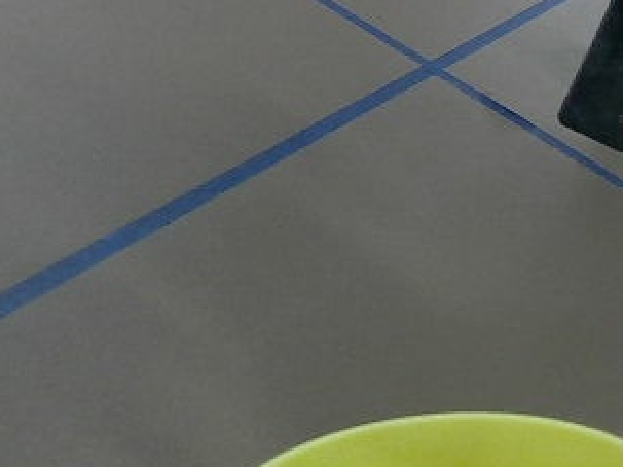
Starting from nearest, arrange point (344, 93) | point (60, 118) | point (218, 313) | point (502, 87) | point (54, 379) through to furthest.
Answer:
point (54, 379) → point (218, 313) → point (60, 118) → point (344, 93) → point (502, 87)

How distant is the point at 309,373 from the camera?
382 millimetres

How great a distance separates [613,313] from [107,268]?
24.0 cm

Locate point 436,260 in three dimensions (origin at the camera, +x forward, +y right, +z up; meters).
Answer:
(0.455, 0.060, -0.013)

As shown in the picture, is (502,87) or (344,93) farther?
(502,87)

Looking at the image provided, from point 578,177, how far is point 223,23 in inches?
9.01

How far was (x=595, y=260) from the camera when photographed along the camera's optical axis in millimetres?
489

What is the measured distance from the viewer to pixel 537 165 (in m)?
0.544

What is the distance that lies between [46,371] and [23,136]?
13.7 cm

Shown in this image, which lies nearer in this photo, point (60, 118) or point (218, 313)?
point (218, 313)

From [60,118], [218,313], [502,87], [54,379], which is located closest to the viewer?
[54,379]

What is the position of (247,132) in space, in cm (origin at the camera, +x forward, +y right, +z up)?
(49.3, -3.3, 5.2)

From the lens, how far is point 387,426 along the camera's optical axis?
0.162 meters

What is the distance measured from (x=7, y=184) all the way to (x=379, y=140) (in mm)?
197

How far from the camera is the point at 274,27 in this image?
58.2 cm

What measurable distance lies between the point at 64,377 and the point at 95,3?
27.1 centimetres

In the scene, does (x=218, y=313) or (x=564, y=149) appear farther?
(x=564, y=149)

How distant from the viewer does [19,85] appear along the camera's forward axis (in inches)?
18.61

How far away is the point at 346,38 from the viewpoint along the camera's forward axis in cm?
59.8

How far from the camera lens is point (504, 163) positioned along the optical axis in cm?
53.7

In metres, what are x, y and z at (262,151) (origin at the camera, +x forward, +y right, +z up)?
(0.484, -0.025, 0.042)

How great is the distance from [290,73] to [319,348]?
0.209 metres

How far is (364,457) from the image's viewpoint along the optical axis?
0.526ft
